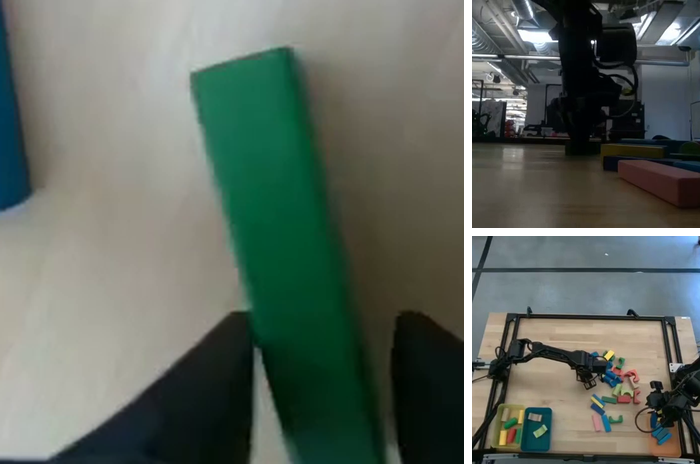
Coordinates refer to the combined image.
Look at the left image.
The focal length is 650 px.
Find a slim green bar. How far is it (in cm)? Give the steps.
Location: (293, 291)
Endpoints: (251, 312), (348, 289)
Span in pixels = √((348 - 251)² + (312 - 289)²) = 100 px
Physical span ≈ 1.5 cm
Depth = focal length · physical span / span in pixels = 650 · 1.5 / 100 = 9.8 cm
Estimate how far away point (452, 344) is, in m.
0.091
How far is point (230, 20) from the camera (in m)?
0.107
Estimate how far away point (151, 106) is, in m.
0.112
